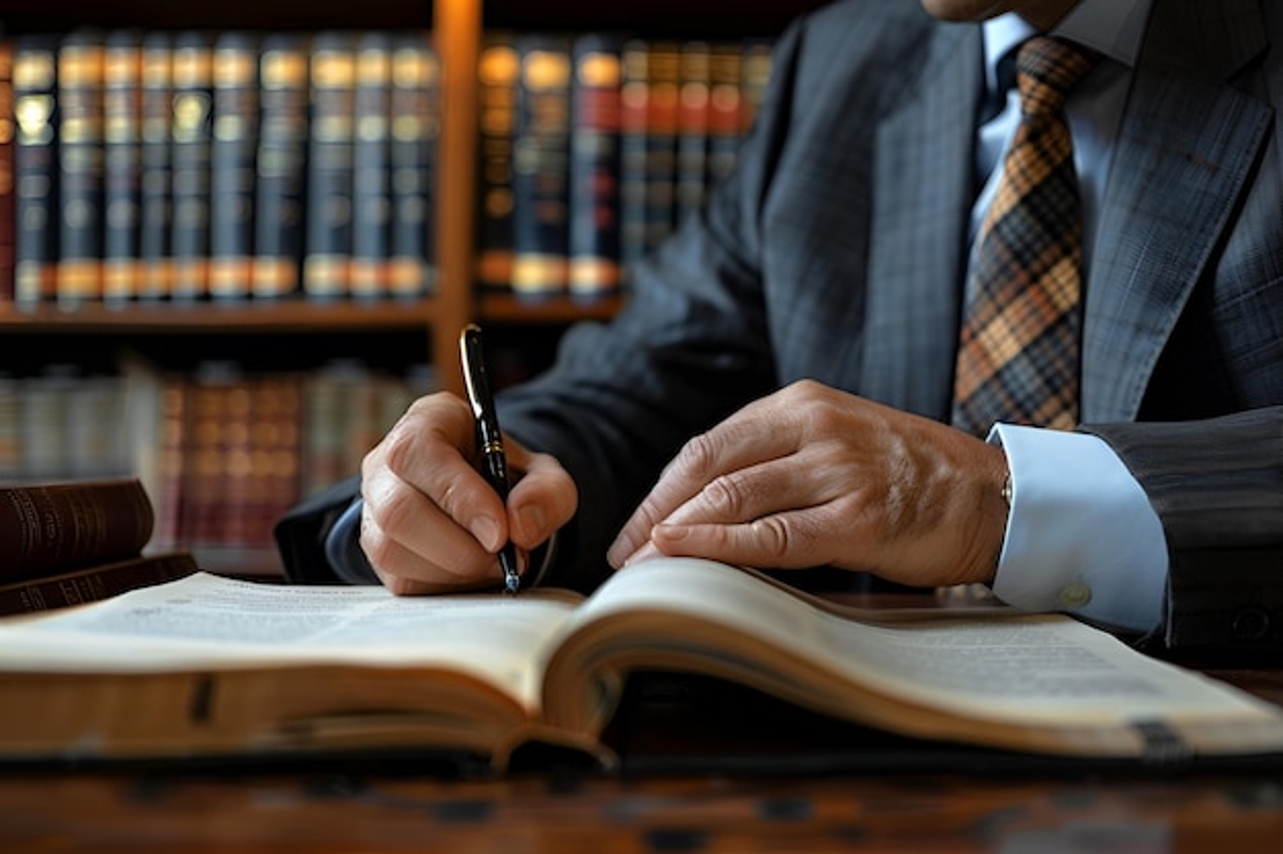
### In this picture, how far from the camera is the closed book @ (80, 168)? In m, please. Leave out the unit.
1.86

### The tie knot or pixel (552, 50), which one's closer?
tie knot

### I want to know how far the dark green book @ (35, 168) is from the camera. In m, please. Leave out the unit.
1.86

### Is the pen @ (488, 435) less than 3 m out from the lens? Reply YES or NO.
YES.

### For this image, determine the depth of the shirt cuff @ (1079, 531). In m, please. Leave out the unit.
1.07

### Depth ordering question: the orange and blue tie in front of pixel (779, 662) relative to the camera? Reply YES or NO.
NO.

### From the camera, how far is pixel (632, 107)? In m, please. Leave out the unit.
1.85

